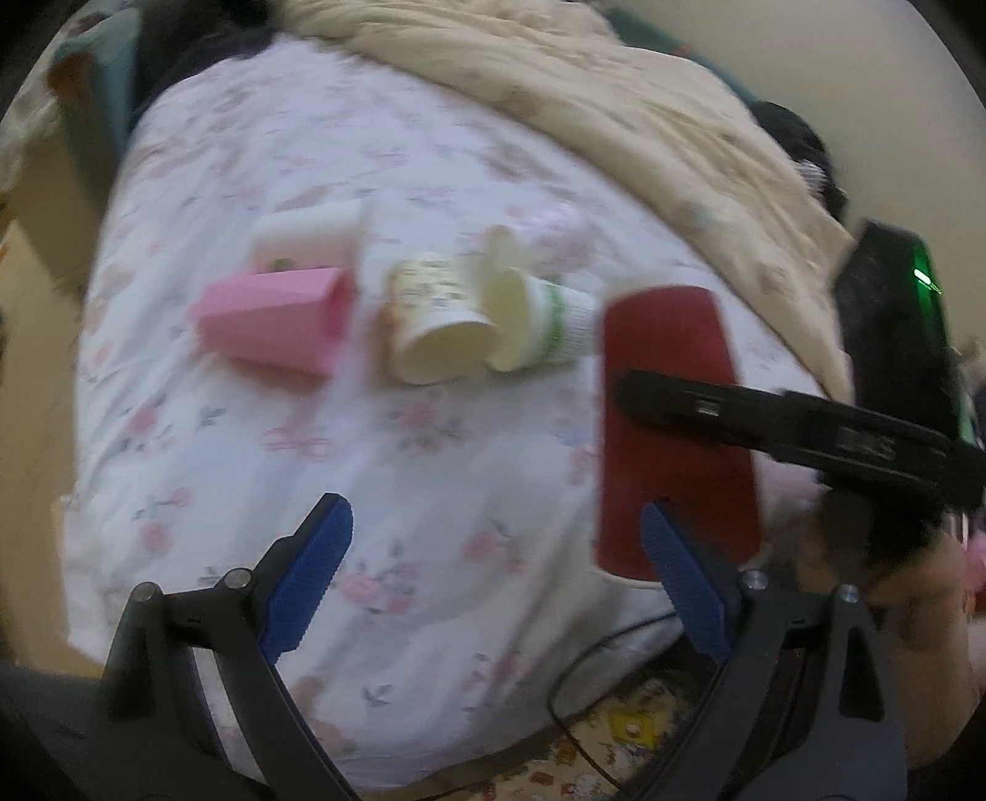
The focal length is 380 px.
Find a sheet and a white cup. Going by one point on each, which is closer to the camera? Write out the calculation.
Sheet: pixel (467, 591), depth ~ 20.8 cm
White cup: pixel (546, 323), depth ~ 24.0 cm
Compare the depths: 20.8 < 24.0
Closer to the camera: sheet
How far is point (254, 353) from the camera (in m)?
0.199
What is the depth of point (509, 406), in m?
0.275
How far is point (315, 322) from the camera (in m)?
0.188
